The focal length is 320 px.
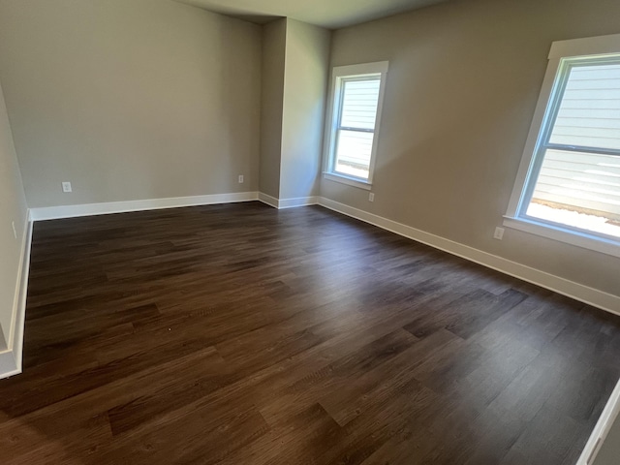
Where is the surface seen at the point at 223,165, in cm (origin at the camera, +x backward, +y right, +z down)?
(-489, -133, -103)

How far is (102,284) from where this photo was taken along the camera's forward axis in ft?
8.11

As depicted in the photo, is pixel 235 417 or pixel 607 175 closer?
pixel 235 417

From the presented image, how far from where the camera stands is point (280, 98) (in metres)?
4.51

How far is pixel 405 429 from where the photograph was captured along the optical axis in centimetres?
145

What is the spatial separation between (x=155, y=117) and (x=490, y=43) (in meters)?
3.89

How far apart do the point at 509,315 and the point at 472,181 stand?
1502 millimetres

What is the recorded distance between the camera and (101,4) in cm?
347

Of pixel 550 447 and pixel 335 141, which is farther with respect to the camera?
pixel 335 141

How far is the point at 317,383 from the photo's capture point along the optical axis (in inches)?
66.1

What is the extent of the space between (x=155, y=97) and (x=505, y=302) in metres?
4.49

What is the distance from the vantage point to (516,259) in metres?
3.12

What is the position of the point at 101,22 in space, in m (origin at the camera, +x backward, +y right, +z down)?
(-3.52, -2.30, -2.31)

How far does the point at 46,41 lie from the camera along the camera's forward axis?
332 cm

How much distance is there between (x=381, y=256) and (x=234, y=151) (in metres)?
2.87

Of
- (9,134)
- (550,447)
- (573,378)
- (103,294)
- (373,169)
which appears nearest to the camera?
(550,447)

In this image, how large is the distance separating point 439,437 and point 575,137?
2.63m

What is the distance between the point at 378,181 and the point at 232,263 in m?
2.36

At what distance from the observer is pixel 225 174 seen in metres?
4.96

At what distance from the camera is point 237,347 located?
190 cm

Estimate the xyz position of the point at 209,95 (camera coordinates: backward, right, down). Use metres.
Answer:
(-4.47, -1.40, -1.92)

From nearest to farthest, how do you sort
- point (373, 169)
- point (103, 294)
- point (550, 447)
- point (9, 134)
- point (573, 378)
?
1. point (550, 447)
2. point (573, 378)
3. point (103, 294)
4. point (9, 134)
5. point (373, 169)

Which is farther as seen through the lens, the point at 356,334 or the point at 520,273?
the point at 520,273
